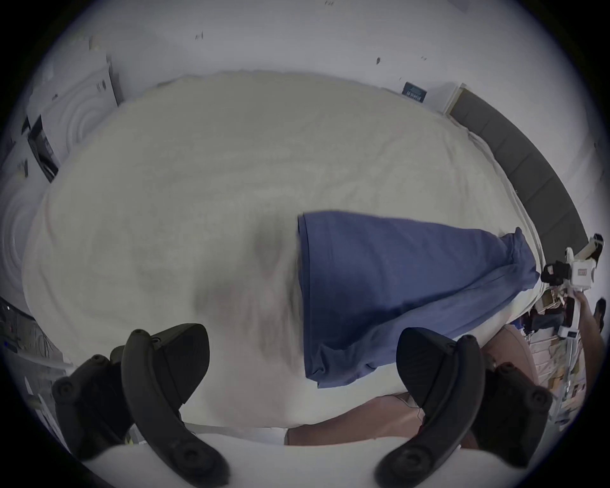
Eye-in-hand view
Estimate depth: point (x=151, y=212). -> Somewhere near 18.2 centimetres.
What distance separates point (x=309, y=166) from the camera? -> 25.0 centimetres, roughly.
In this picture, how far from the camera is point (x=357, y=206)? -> I'd say 23.0 centimetres.
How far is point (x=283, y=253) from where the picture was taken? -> Roughly 18.7 centimetres.
